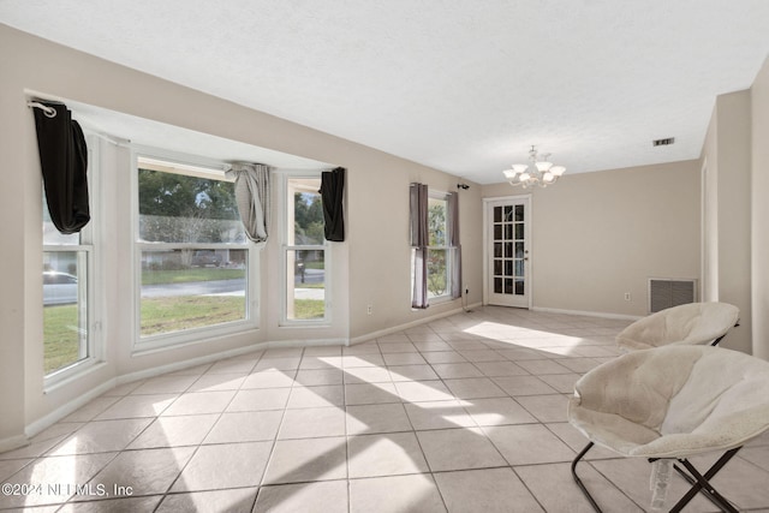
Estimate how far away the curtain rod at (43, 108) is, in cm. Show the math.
Opposite edges: (30, 101), (56, 115)
True size ≈ 19.1 cm
Size in the image = √((56 - 30)² + (115 - 101)²) = 30 px
Focal length ≈ 320 px
Depth = focal length · true size / size in the image = 320 · 19.1 / 30 = 203.7 cm
